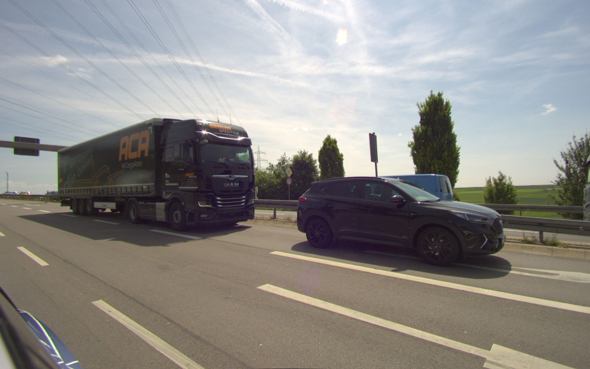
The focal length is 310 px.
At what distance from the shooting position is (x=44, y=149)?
35389mm

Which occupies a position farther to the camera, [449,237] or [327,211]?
[327,211]

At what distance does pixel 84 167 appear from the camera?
16580 millimetres

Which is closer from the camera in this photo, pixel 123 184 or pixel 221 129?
pixel 221 129

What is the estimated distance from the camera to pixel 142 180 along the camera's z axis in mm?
11930

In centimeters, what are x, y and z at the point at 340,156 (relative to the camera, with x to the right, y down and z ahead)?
(496, -262, 3066)

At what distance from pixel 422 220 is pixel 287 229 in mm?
5492

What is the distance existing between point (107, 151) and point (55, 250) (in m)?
7.81

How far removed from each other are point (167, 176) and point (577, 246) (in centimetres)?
1125

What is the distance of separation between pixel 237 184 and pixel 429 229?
6.62 meters

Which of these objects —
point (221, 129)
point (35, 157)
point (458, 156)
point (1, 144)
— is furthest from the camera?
point (35, 157)

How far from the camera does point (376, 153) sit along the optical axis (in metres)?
9.80

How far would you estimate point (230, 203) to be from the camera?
10.4m

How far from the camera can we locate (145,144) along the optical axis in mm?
11719

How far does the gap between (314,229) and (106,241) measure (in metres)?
6.10

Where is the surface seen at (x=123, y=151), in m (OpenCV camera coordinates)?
(-7.13, -1.32, 13.07)

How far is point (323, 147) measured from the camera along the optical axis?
3095 cm

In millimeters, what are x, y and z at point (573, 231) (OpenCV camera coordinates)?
(6012, 981, 6504)

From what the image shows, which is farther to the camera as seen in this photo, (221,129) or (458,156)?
(458,156)

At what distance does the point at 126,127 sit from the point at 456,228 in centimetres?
1258

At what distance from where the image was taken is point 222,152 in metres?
12.2

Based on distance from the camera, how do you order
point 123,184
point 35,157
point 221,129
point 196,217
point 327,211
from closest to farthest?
point 327,211
point 196,217
point 221,129
point 123,184
point 35,157

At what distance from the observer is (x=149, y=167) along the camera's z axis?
456 inches
